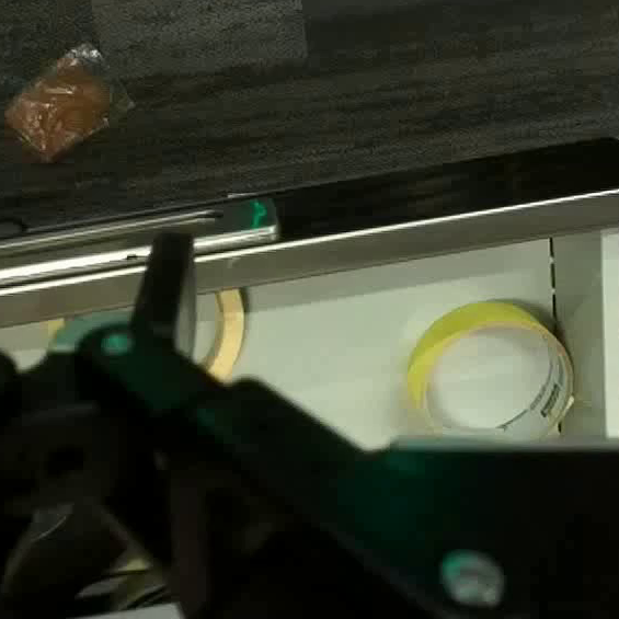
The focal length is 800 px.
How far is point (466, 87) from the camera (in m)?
1.283
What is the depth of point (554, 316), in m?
0.466
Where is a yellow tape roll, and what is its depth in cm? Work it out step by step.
Position in the image: (547, 407)
Opposite edges: (410, 359), (573, 379)
Span in the image = √((573 − 410)² + (379 − 359)²) = 164 px
Physical span ≈ 9.5 cm
Distance from the camera = focal length × physical span / span in the image = 800 × 9.5 / 164 = 46.3 cm
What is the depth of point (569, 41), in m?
1.264
